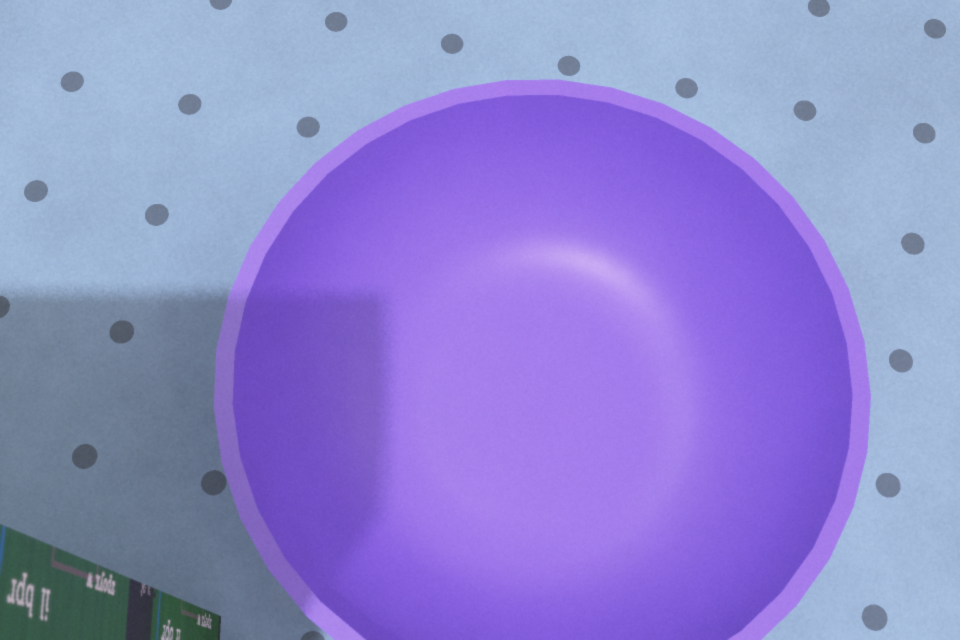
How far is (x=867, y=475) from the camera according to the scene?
0.232m

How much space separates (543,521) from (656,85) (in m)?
0.092

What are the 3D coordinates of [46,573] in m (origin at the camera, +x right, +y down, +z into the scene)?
(-0.043, 0.025, 0.126)

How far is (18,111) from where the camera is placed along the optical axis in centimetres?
25.0

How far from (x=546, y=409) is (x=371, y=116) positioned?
7.0 centimetres

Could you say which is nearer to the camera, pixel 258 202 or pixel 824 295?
pixel 824 295

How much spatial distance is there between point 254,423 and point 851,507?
9.7 cm

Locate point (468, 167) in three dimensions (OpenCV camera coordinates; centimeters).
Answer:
(-0.2, -2.8, 23.0)

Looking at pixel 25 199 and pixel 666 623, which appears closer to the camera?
pixel 666 623

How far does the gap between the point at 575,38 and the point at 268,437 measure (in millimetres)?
106

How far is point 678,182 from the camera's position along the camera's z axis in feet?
0.744

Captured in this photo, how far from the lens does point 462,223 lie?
23.5 cm

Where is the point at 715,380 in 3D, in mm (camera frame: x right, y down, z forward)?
(43, 11, 230)

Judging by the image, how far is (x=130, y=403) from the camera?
0.233m

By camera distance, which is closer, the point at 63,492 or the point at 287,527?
the point at 287,527

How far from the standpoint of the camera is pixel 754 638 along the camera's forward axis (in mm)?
193

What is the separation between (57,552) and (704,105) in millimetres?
167

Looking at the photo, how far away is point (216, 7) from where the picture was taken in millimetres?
258

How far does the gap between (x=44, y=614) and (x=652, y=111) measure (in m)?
0.136

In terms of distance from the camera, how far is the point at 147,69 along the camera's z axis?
0.254 meters

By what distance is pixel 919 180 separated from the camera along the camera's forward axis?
0.250m
